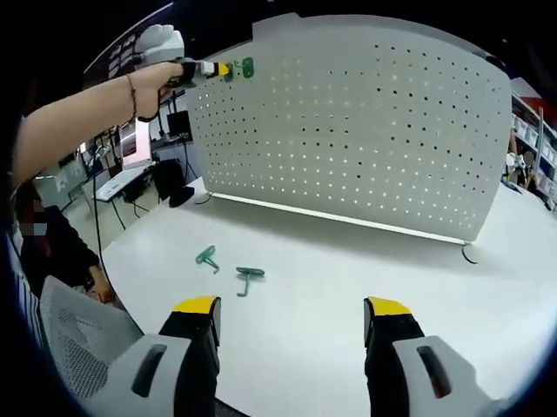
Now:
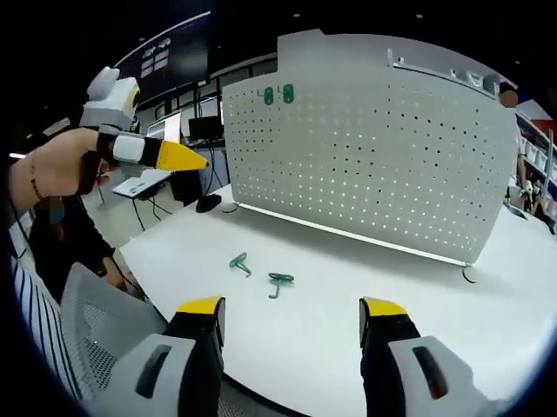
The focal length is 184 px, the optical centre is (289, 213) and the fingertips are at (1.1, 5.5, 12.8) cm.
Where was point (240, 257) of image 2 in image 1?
[208, 251]
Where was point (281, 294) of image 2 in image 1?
[251, 292]
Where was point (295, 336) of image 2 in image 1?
[267, 340]
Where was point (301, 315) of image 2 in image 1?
[273, 315]
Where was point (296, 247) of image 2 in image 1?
[269, 234]
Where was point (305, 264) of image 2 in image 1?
[277, 254]
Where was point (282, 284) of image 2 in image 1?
[252, 279]
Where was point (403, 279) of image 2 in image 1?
[393, 263]
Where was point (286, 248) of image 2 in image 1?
[259, 237]
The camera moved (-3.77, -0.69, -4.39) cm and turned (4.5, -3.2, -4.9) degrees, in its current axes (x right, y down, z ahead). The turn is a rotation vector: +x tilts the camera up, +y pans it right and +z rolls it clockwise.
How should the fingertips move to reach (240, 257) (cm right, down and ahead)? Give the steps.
Same point in image 1: (208, 251)
Lens distortion: too large to triangulate
Estimated depth ≈ 34.2 cm
Right of the camera ≈ -9.5 cm
Down from the camera ≈ 8.6 cm
Offset = (right, down, depth) − fingertips = (-9.5, 8.6, 34.2) − (1.1, 5.5, 12.8) = (-10.6, 3.1, 21.4) cm
Between the fingers? no
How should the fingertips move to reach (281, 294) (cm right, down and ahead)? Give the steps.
Same point in image 1: (251, 292)
Lens distortion: too large to triangulate
Estimated depth ≈ 28.4 cm
Right of the camera ≈ -1.3 cm
Down from the camera ≈ 13.5 cm
Offset = (right, down, depth) − fingertips = (-1.3, 13.5, 28.4) − (1.1, 5.5, 12.8) = (-2.4, 8.0, 15.6) cm
Between the fingers? no
